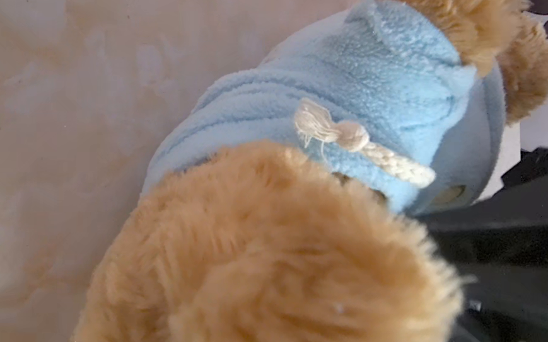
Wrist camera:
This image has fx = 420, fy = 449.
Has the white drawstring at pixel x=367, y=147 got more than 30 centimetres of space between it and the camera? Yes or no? No
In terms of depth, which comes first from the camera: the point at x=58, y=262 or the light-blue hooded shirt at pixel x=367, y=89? light-blue hooded shirt at pixel x=367, y=89
